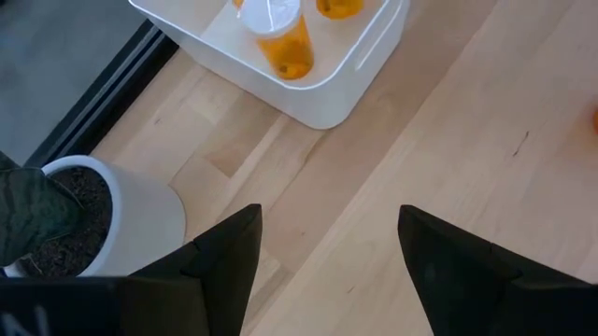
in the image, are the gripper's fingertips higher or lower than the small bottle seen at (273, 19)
lower
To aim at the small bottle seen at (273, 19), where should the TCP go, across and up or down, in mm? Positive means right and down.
-31, -84
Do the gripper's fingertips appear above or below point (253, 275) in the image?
above
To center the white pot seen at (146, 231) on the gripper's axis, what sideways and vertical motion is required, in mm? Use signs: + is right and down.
-120, 57
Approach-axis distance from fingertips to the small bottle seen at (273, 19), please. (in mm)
141
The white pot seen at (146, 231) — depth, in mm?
212
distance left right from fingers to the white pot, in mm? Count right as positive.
-120
